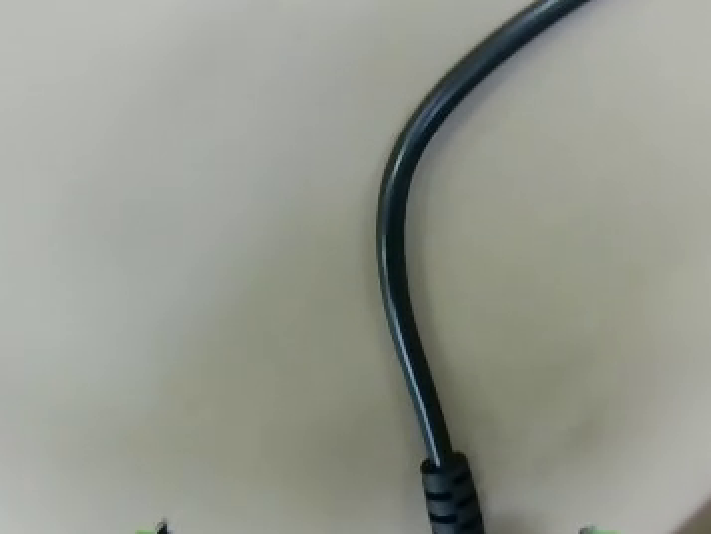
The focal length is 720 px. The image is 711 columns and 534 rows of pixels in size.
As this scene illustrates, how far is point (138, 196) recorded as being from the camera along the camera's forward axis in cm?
16.2

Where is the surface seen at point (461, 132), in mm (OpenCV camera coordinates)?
(24, -31, 160)

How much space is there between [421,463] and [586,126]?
95 millimetres

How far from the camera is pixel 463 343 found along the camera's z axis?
0.175 metres

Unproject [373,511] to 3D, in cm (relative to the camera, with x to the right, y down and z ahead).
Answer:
(0.5, 6.7, 19.0)

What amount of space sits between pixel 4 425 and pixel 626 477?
175 mm

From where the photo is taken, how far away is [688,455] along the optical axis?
0.187m

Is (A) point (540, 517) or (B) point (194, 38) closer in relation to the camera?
(B) point (194, 38)

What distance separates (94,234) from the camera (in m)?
0.165

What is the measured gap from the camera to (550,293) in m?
0.172

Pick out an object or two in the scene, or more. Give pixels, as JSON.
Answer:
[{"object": "cable", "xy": [391, 252]}]

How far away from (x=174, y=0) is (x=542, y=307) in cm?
11.2

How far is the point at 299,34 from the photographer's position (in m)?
0.153

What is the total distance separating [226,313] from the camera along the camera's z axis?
172 mm

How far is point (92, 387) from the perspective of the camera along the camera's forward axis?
0.176 metres

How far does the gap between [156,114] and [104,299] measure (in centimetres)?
4.7
